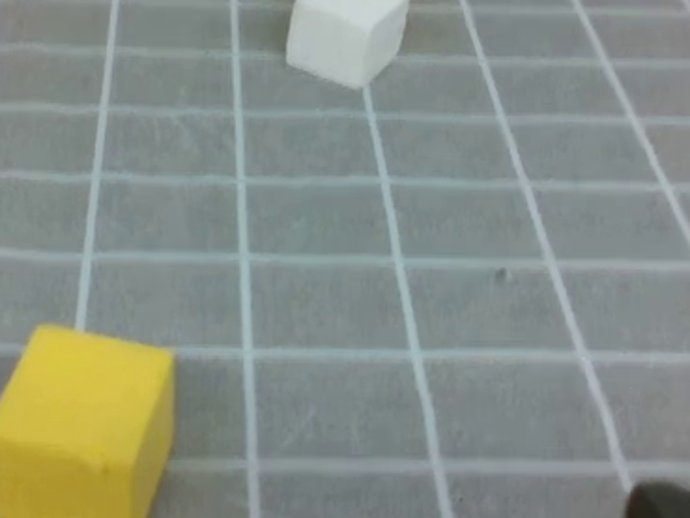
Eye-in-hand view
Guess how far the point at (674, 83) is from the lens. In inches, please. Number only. 18.1
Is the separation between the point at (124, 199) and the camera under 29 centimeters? nope
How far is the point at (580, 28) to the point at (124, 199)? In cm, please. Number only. 21.7
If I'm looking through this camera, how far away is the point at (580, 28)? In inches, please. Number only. 19.0
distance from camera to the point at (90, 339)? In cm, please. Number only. 27.3
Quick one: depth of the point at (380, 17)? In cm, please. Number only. 42.0
